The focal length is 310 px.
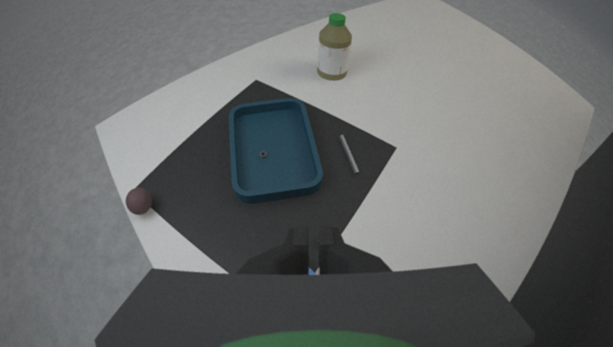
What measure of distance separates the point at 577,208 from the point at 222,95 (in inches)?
34.13

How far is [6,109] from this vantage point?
157.6 cm

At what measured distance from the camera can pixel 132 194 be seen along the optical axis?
38.3 centimetres

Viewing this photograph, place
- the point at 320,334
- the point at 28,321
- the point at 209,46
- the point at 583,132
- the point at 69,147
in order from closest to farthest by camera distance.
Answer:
the point at 320,334
the point at 583,132
the point at 28,321
the point at 69,147
the point at 209,46

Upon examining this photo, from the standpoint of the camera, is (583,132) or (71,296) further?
(71,296)

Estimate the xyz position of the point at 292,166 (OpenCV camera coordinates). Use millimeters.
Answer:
(-21, -10, 461)

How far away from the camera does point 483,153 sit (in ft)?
1.62

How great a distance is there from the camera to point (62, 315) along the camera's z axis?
34.72 inches

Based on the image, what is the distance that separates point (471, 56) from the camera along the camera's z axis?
67.5 cm

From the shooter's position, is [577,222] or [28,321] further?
[28,321]

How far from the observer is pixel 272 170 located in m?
0.46

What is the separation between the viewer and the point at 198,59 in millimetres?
1769

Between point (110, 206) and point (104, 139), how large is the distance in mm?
871

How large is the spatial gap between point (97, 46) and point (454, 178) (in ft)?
8.69

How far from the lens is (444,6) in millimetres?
850

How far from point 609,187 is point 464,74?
1.416 ft

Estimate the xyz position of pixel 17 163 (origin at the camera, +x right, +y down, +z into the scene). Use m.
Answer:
(-1.754, -0.064, 1.294)

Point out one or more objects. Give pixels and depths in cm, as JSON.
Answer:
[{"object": "bottle", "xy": [334, 48], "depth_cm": 52.2}, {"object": "tray", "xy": [282, 148], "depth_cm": 48.0}, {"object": "nut", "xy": [263, 156], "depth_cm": 46.4}, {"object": "ball", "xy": [138, 201], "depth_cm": 38.3}]
